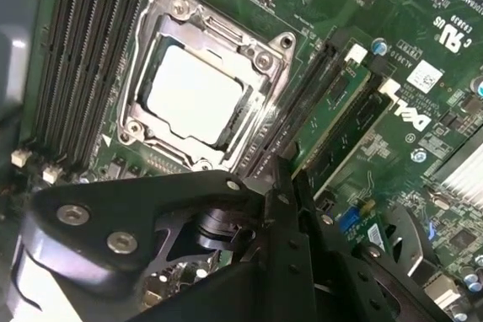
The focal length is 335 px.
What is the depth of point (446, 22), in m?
0.15
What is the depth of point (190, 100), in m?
0.18
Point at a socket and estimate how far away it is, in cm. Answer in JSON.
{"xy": [195, 88], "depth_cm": 17.3}
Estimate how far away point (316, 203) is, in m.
0.20
